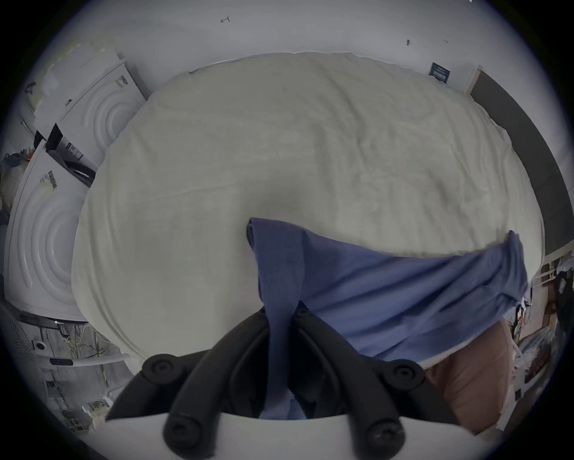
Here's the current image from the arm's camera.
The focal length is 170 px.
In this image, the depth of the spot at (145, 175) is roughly 27.3 cm.
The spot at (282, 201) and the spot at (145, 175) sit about 31.9 cm from each other.
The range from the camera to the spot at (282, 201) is 22.6 cm.
